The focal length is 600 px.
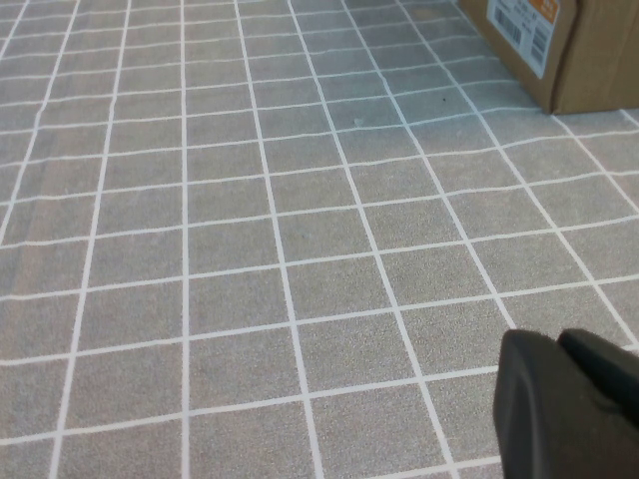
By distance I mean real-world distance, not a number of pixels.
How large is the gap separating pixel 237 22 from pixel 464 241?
0.32 meters

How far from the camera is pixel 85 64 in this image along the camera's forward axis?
0.47 meters

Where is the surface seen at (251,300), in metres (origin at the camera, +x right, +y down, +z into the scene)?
(-0.031, 0.023, 0.290)

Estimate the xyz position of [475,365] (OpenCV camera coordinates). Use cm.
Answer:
(6.8, 4.8, 26.1)

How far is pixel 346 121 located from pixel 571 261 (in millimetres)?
174

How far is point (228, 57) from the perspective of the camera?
47.8 cm

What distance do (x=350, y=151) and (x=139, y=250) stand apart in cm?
14.5

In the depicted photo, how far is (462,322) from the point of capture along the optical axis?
27.8 centimetres

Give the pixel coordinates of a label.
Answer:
[520,32]

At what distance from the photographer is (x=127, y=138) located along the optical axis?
15.60 inches

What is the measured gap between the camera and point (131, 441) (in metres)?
0.24

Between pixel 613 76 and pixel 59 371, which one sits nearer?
pixel 59 371

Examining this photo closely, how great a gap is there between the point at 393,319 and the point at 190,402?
0.320 feet

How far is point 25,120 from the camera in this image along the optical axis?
0.41 metres

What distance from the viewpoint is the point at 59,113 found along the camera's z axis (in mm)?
419

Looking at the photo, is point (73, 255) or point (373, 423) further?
point (73, 255)

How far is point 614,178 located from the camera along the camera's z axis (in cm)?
35.5

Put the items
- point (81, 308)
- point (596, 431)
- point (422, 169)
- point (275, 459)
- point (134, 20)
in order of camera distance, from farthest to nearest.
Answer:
point (134, 20) > point (422, 169) > point (81, 308) > point (275, 459) > point (596, 431)
